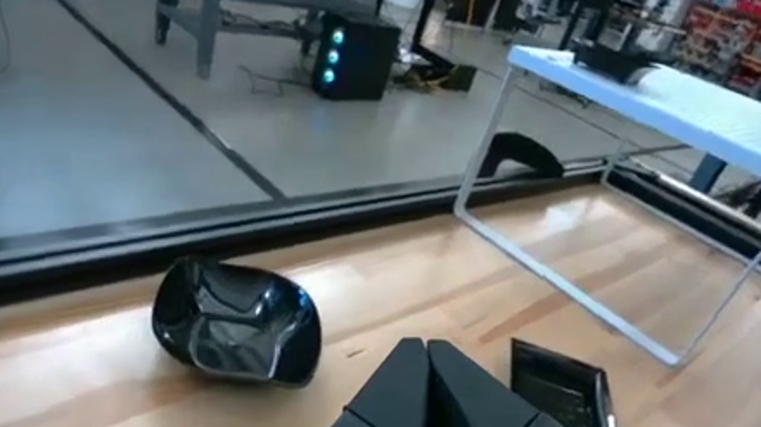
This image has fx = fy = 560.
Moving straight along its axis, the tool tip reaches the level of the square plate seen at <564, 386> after 20.0 cm.
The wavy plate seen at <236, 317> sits 29.8 cm from the camera.
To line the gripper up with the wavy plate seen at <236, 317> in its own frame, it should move 8.7 cm to the left and 6.8 cm down.
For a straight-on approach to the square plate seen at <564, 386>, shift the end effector 10.1 cm to the right and 12.6 cm down.
